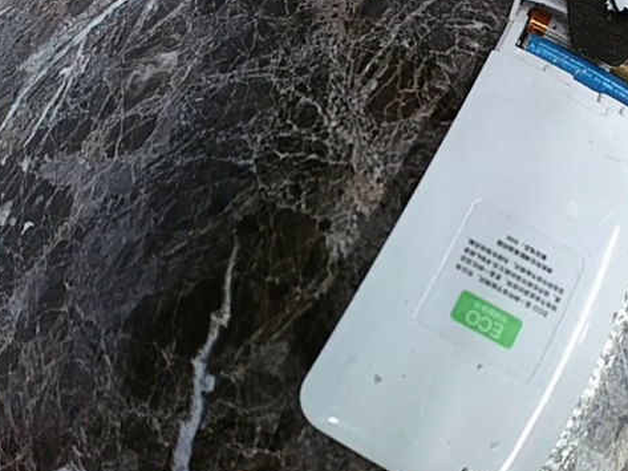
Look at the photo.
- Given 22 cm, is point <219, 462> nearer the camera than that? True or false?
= true
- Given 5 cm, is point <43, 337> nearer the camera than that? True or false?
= false
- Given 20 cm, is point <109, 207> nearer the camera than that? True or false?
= true
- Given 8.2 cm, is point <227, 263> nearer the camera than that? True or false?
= false
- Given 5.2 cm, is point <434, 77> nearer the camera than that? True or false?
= false
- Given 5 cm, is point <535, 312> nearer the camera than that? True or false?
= false
